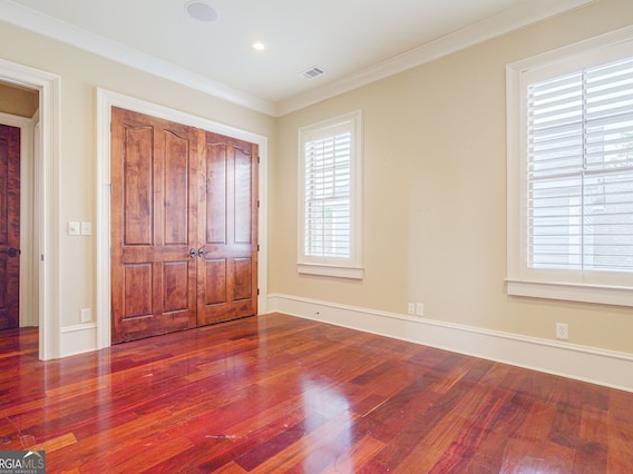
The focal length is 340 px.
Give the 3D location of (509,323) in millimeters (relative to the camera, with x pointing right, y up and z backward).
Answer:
(1681, -750, -2864)

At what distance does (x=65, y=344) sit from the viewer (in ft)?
10.4

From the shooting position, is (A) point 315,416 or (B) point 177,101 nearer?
(A) point 315,416

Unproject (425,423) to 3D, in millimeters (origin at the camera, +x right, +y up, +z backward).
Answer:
(646, -1105, -1975)

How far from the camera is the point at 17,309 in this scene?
4254mm

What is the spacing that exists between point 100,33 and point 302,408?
147 inches

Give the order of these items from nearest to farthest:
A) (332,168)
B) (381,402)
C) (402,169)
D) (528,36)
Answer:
1. (381,402)
2. (528,36)
3. (402,169)
4. (332,168)

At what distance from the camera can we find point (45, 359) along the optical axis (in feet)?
10.0

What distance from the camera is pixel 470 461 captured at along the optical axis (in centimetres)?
164

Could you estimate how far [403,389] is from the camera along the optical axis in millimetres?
2412

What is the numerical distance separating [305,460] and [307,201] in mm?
3354

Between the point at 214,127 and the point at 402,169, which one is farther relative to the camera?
the point at 214,127

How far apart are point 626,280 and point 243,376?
9.61 feet

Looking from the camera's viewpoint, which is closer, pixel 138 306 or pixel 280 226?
pixel 138 306

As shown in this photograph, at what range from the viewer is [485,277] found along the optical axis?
3001 millimetres

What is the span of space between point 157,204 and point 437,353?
10.8 ft

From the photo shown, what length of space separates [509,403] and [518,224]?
143 cm

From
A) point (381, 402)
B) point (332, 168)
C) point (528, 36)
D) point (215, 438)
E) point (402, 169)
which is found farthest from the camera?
point (332, 168)

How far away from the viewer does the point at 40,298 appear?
124 inches

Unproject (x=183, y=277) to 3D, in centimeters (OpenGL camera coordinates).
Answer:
(-155, -48, -403)

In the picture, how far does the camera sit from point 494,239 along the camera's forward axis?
2.94 metres

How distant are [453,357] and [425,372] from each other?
0.47 metres

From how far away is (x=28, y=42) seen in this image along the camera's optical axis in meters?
3.02
